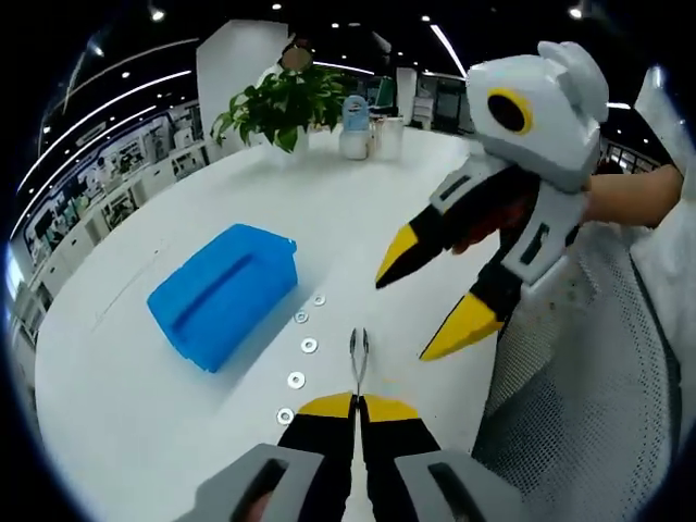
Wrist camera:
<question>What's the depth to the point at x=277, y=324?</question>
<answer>roughly 0.233 meters</answer>
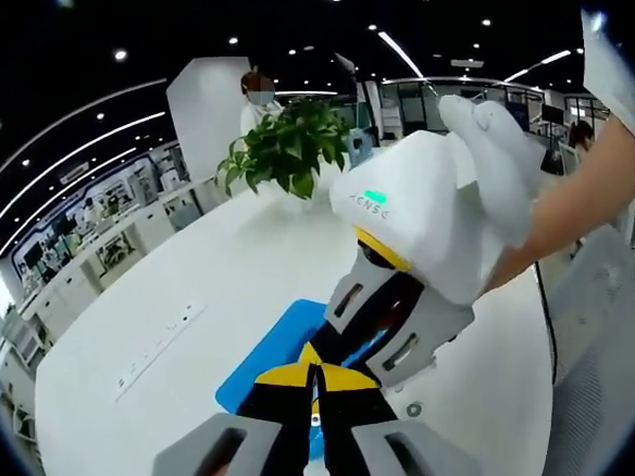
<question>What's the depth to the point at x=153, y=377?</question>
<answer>roughly 0.254 meters</answer>
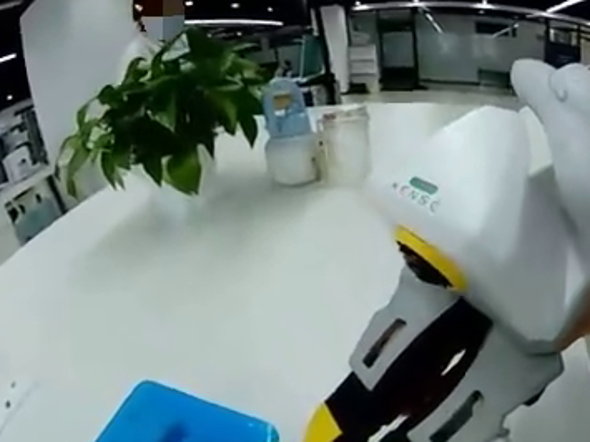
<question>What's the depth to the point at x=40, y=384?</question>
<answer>roughly 0.303 meters</answer>
